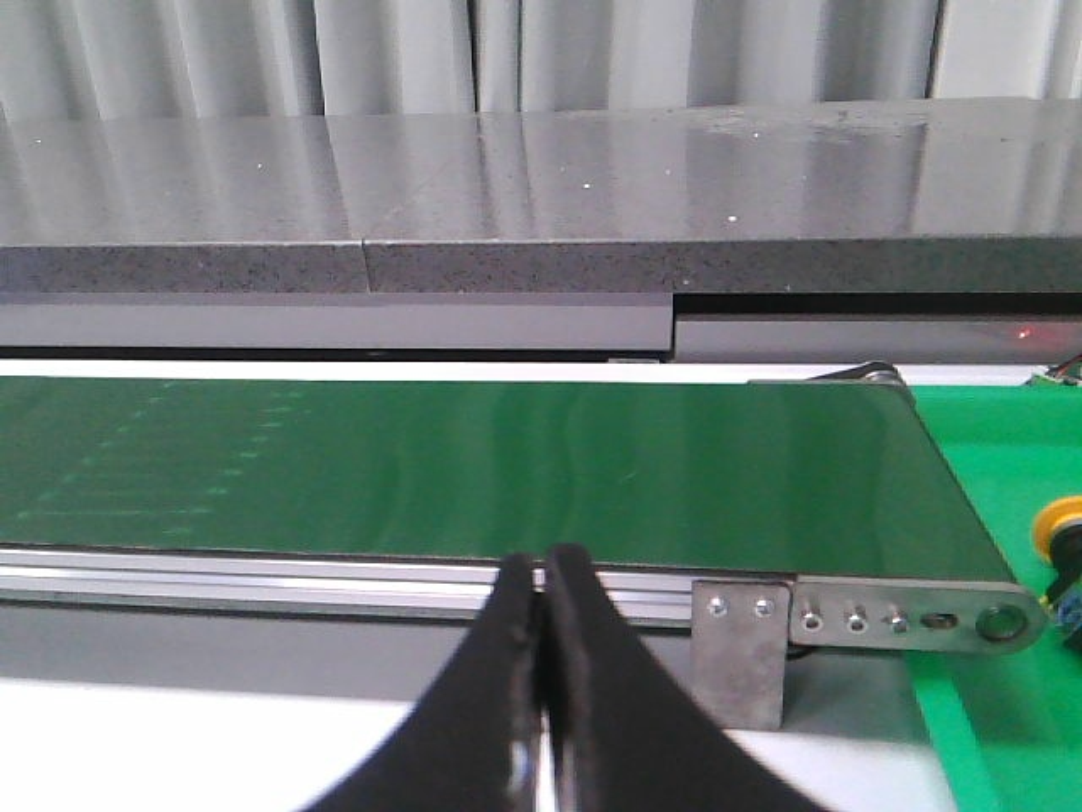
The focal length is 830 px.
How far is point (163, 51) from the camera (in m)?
1.232
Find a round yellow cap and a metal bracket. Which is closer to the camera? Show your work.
Round yellow cap: pixel (1060, 520), depth ≈ 37.8 cm
Metal bracket: pixel (743, 650), depth ≈ 30.2 cm
Compare the depths: 30.2 < 37.8
Answer: metal bracket
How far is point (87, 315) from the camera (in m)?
0.656
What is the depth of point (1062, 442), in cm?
48.0
